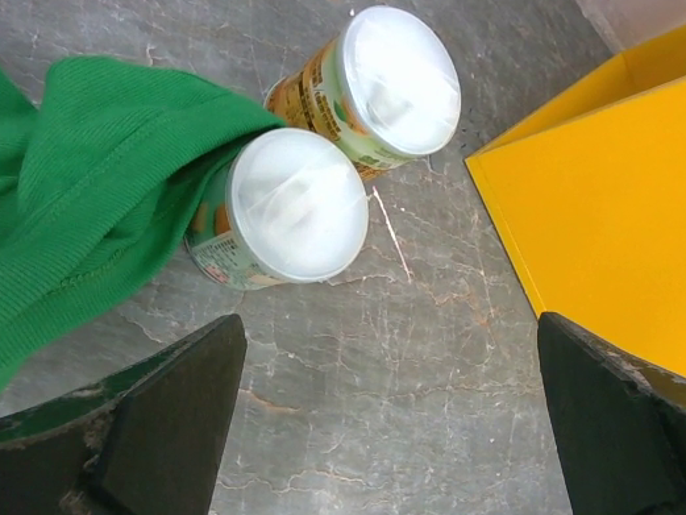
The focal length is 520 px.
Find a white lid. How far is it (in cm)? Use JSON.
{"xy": [398, 71], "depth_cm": 25.0}
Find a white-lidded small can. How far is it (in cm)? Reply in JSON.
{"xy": [378, 91], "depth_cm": 24.2}
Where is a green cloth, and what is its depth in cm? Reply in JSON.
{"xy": [86, 186], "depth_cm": 19.4}
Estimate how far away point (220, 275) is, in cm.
25.2
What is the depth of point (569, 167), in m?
0.350
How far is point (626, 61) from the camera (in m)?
0.598
